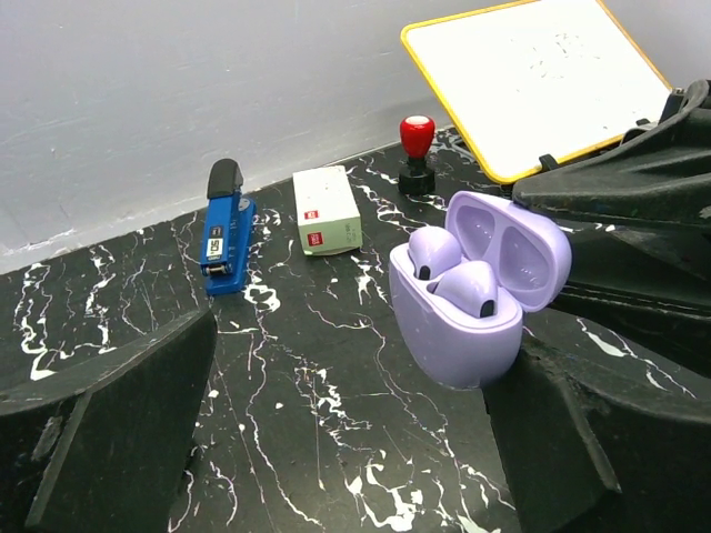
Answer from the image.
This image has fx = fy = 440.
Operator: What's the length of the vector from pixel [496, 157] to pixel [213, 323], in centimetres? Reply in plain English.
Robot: Measured in 3D, the distance from pixel [496, 157] to pixel [213, 323] is 36.8 centimetres.
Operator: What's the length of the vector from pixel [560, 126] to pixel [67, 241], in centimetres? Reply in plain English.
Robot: Measured in 3D, the distance from pixel [560, 126] to pixel [67, 241] is 54.9 centimetres.
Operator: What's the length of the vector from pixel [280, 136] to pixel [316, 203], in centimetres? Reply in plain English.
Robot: Measured in 3D, the distance from pixel [280, 136] to pixel [316, 203] is 17.4 centimetres.
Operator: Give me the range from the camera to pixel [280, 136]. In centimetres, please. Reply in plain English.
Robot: Relative to the camera, pixel [280, 136] sits at a depth of 53.5 centimetres.
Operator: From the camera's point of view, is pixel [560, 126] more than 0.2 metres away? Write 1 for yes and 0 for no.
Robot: 1
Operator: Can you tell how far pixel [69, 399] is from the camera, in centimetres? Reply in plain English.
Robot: Pixel [69, 399] is at a depth of 7.7 centimetres.
